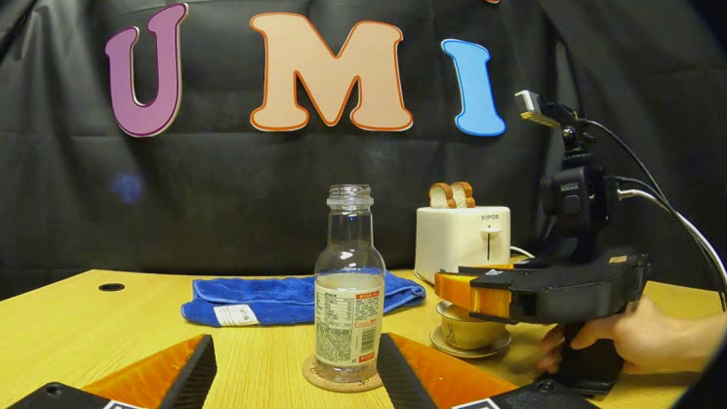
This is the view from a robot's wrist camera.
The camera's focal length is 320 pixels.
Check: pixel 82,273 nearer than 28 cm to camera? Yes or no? No
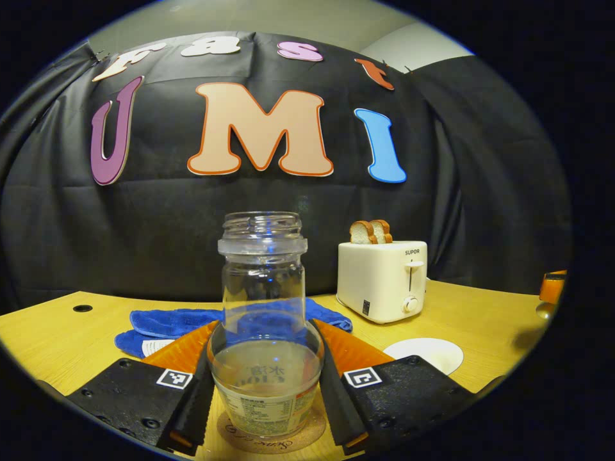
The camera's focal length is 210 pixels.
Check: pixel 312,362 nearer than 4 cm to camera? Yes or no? No
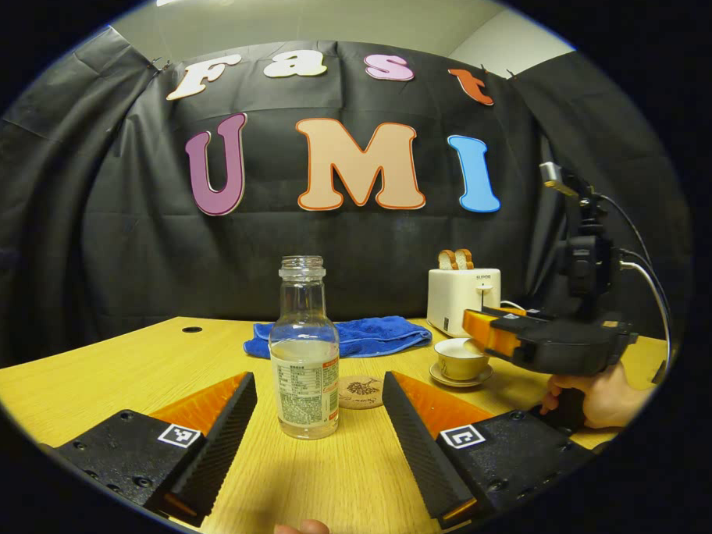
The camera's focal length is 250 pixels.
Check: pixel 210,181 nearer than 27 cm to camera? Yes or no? No
